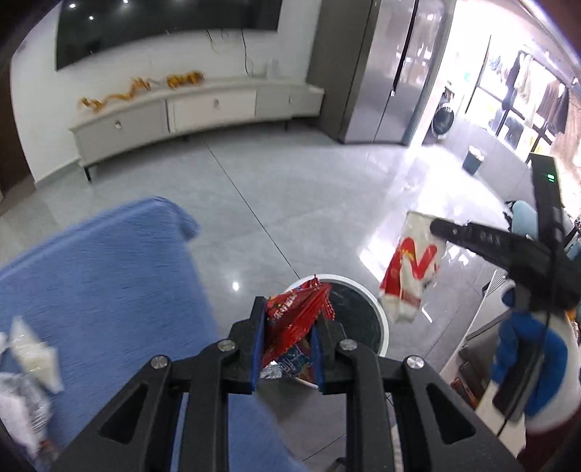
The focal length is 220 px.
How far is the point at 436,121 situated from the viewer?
202.6 centimetres

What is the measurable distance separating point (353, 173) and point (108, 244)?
140.8cm

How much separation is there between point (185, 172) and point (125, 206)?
0.980 meters

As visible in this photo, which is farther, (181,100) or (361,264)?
(181,100)

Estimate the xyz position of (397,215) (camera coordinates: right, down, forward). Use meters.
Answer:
(0.628, -0.166, 1.156)

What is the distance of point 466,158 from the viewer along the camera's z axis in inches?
84.41

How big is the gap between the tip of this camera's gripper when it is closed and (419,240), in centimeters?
16.5

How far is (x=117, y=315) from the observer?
172 mm

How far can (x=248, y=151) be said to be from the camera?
1.343 meters

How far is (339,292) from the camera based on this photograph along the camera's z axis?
515 millimetres

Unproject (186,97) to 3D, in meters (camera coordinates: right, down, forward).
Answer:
(-0.610, -0.889, 1.036)

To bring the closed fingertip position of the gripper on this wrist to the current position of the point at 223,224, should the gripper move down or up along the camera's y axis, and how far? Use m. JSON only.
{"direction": "up", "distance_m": 0.118}

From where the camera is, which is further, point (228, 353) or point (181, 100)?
point (181, 100)

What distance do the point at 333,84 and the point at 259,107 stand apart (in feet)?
2.054

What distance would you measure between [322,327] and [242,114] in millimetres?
1591

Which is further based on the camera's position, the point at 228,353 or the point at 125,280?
the point at 125,280

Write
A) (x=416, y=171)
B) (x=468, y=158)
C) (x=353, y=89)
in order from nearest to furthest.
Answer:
(x=353, y=89) < (x=416, y=171) < (x=468, y=158)

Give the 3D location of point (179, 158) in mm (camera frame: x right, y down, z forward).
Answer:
(-676, -541, 1207)

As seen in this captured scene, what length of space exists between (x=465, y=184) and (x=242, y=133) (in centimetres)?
239.6

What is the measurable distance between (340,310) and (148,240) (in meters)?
0.468

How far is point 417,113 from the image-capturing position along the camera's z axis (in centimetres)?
169.3

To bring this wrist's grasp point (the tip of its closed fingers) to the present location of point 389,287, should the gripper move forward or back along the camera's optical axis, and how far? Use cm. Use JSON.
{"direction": "forward", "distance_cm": 7.9}

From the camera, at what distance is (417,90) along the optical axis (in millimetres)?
1461

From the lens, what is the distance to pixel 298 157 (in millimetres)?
1385

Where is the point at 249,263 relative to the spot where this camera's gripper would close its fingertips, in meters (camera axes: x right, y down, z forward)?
(-0.138, 0.035, 0.674)

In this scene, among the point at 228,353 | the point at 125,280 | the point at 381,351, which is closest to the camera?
the point at 228,353

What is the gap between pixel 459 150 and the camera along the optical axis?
8.156 feet
